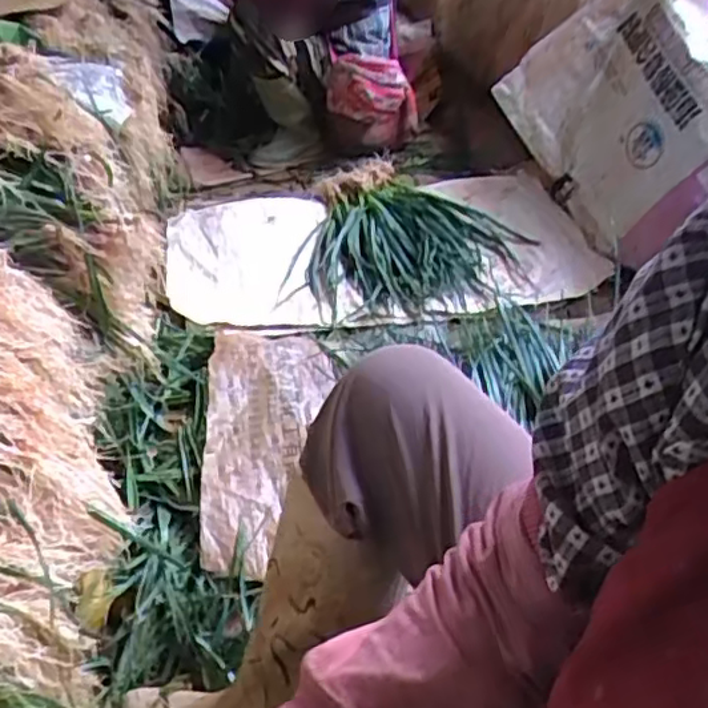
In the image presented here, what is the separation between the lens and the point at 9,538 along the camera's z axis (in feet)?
2.123

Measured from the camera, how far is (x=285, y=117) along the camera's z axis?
1.970m

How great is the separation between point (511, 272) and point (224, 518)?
0.854 meters

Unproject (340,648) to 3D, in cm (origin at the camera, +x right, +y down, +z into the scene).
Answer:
(-0.8, 16.1, 40.9)

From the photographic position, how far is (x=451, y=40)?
100.27 inches

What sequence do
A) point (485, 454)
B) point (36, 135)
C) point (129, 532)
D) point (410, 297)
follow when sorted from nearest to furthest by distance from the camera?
point (485, 454)
point (129, 532)
point (36, 135)
point (410, 297)

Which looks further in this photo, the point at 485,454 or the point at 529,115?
the point at 529,115

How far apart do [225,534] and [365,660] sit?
20.72 inches

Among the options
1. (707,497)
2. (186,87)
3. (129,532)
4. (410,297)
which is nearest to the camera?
(707,497)

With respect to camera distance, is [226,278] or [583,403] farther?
[226,278]

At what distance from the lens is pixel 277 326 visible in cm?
137.0

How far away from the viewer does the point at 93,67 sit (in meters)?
1.501

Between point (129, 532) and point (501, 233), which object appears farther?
point (501, 233)

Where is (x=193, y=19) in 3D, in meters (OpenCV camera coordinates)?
(-0.474, -0.989, 2.209)

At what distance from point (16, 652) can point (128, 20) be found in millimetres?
1620

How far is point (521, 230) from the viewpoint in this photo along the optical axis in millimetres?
1598

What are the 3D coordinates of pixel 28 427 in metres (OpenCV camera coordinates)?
(-0.314, 0.071, 0.721)

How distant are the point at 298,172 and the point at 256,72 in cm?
29.5

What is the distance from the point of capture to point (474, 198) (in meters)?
1.758

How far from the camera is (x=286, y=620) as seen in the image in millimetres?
670

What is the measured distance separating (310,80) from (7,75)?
105.9cm

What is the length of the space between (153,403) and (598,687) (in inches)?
34.51

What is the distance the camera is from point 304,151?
6.713ft
